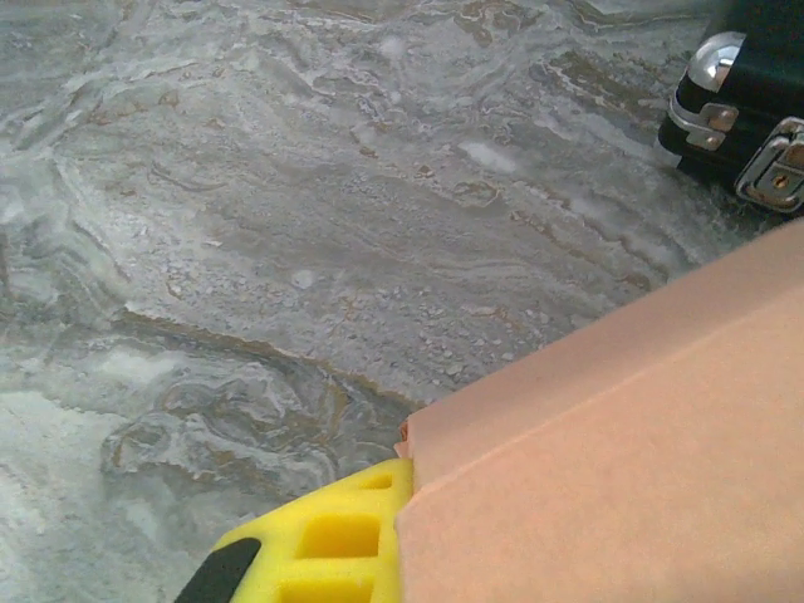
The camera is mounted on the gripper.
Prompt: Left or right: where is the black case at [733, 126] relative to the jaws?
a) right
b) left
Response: a

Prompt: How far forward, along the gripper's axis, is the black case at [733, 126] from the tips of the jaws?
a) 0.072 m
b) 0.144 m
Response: b

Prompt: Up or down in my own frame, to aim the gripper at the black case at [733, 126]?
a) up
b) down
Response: a

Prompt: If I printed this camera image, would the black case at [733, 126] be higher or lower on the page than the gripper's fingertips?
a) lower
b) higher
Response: b

